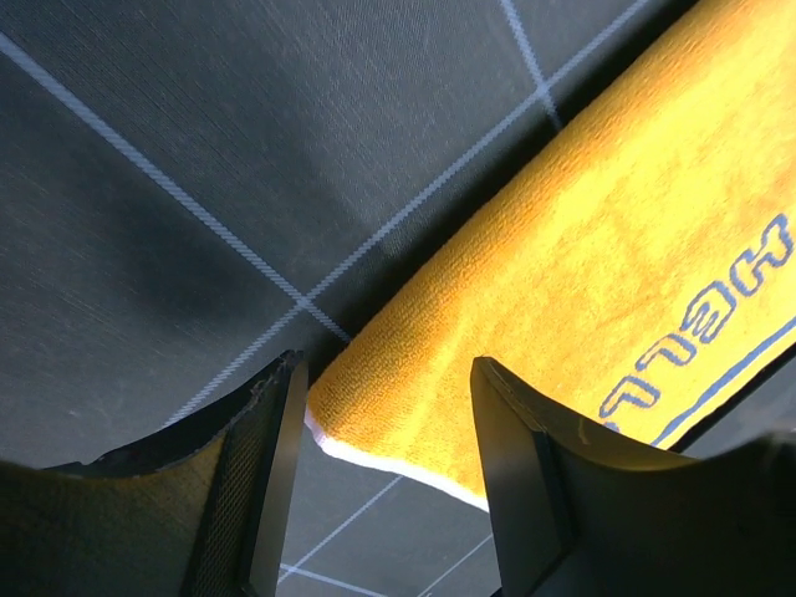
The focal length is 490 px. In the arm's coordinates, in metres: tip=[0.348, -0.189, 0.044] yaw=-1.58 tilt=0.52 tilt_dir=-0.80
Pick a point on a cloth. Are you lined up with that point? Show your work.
Cloth: at (626, 276)
Going straight down, the gripper lands at: (367, 329)
Offset right in the image ≈ 0.117 m
Offset up in the image ≈ -0.003 m
Image right, in the arm's axes = (cos(yaw), sin(yaw)) = (cos(-1.58), sin(-1.58)) = (-0.009, -1.000)
Image up, in the arm's axes = (-sin(yaw), cos(yaw)) = (1.000, -0.009)
Move = offset right × image right + offset up × image up = 0.117 × (-0.009, -1.000) + (-0.003) × (1.000, -0.009) = (-0.004, -0.117) m
Target = tip + move = (0.348, -0.189) + (-0.004, -0.117) = (0.344, -0.306) m
Length of the move = √((-0.004)² + (-0.117)²) = 0.117 m
Lined up (within 0.02 m)? 0.117 ≥ 0.02, so no
